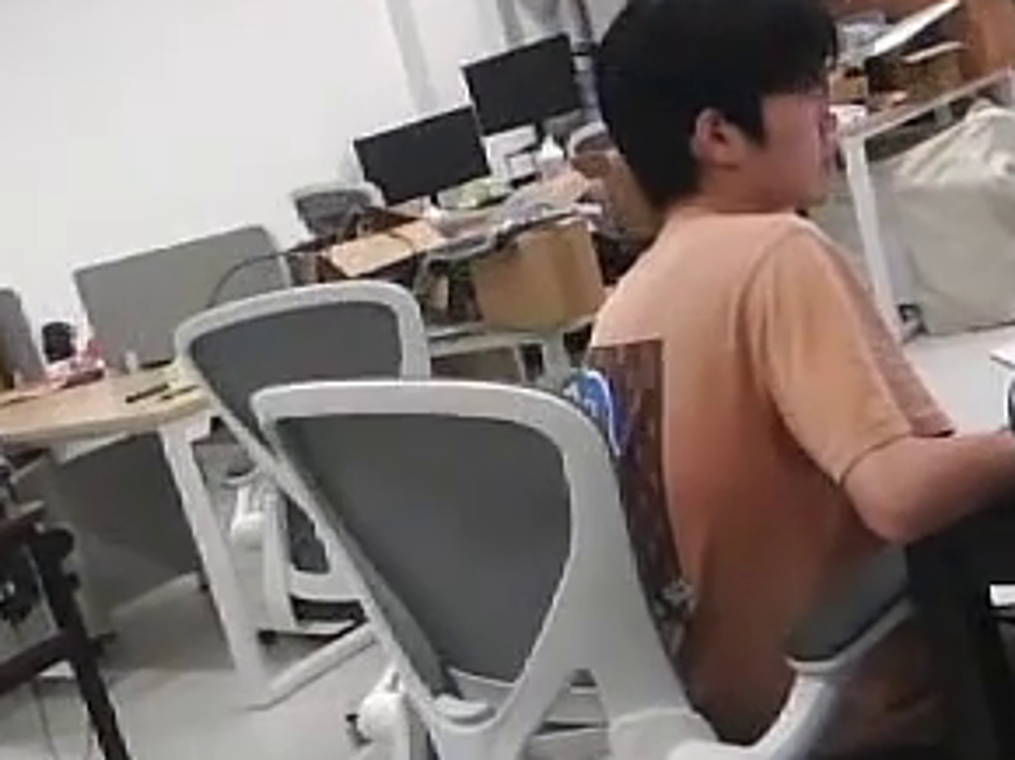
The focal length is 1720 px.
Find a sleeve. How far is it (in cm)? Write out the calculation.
Pixel: (834, 372)
Edge pixels: (766, 395), (882, 323)
Size in the image = sqrt((882 - 766)^2 + (395 - 323)^2) = 137 px
Real size ≈ 12.2 cm
Depth = focal length * real size / size in the image = 1720 * 12.2 / 137 = 153.2 cm
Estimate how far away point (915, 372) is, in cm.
158.4
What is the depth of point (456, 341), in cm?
358.0
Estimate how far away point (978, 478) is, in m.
1.456
